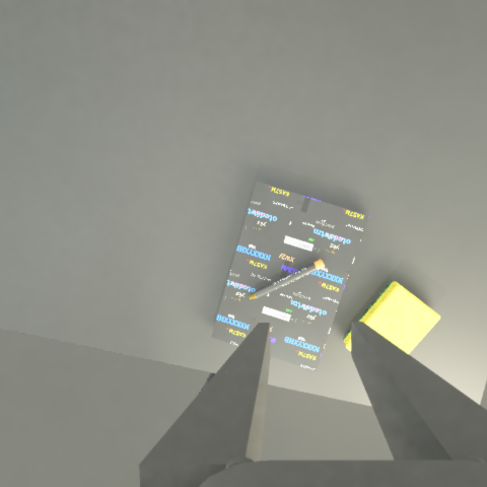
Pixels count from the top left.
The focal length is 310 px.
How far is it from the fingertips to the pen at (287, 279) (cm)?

Estimated at 25.7 centimeters.

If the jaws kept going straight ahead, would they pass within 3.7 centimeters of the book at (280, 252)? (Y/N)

Y.

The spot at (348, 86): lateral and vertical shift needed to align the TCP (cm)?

Approximately 6.7 centimeters to the right and 21.4 centimeters up.

